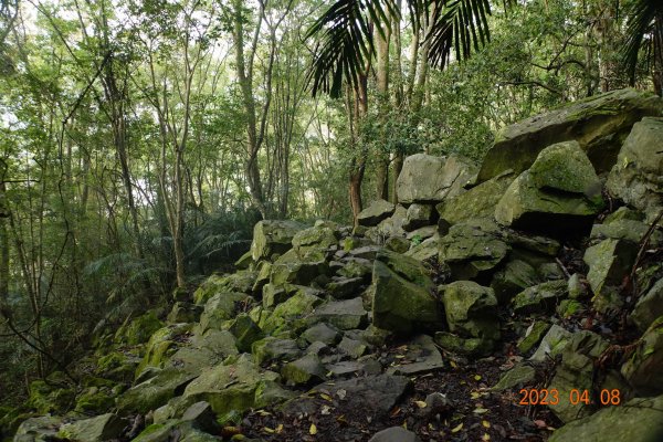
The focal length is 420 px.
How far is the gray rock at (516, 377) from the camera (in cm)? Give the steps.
Endpoints: (493, 391), (530, 365)
True size ≈ 36.5 cm
Apparent size = √((530 − 493)² + (391 − 365)²) = 45 px
Distance from the camera = focal length × true size / apparent size = 420 × 36.5 / 45 = 340.7 cm
